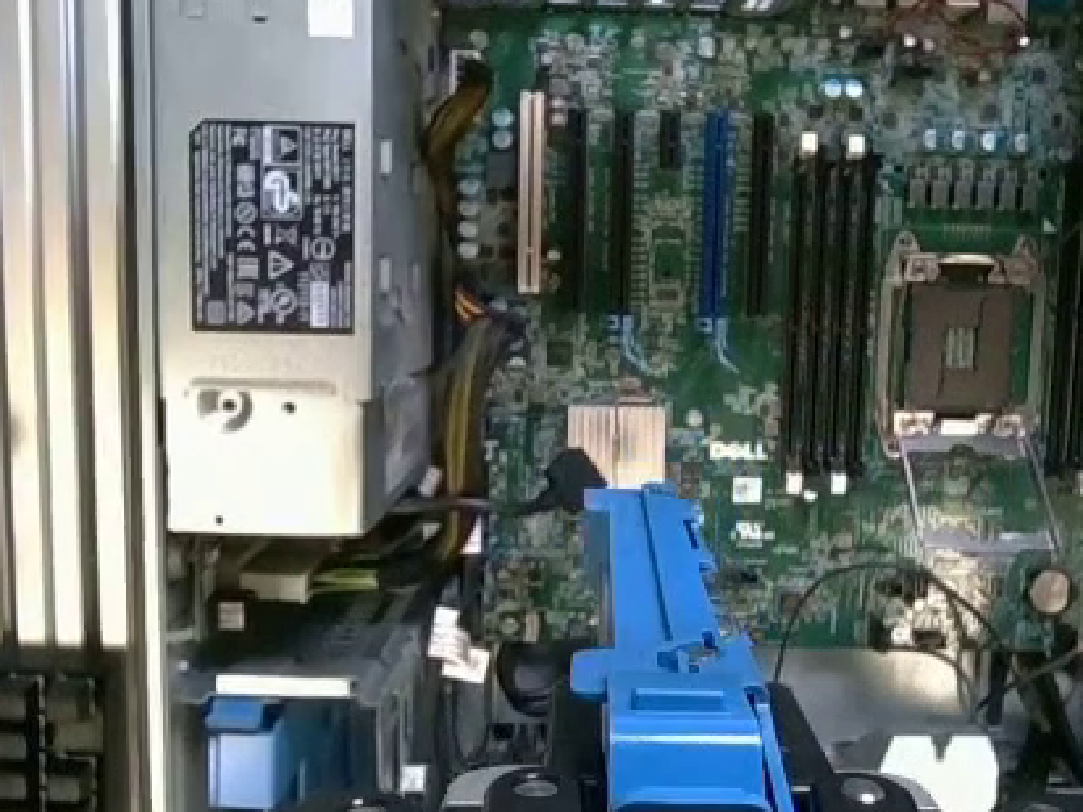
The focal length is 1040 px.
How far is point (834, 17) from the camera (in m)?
0.457
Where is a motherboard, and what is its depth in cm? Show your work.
Position in the image: (808, 250)
Opposite edges: (808, 3), (808, 645)
Apparent size = 645 − 3 = 642 px
True size ≈ 29.5 cm
Distance from the camera = focal length × true size / apparent size = 1040 × 29.5 / 642 = 47.8 cm
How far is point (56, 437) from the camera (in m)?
0.494
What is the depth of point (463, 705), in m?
0.483
